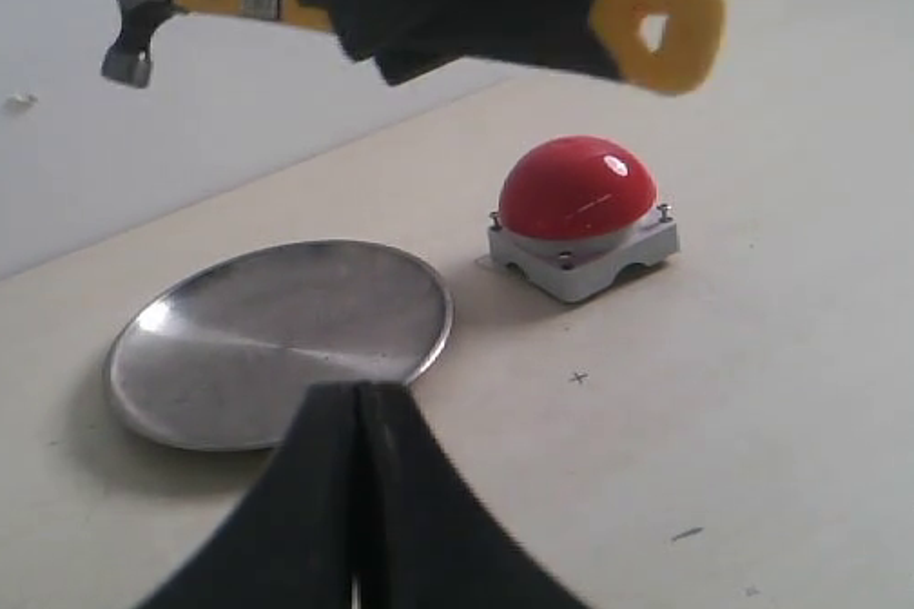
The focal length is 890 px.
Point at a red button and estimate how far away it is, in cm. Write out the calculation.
Pixel: (581, 187)
Edge pixels: (503, 188), (655, 188)
Apparent size = 655 - 503 = 152 px
True size ~ 8.6 cm
Depth = focal length * true size / apparent size = 890 * 8.6 / 152 = 50.4 cm
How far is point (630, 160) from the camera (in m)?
0.520
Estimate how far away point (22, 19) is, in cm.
63.3
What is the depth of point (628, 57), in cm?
32.6
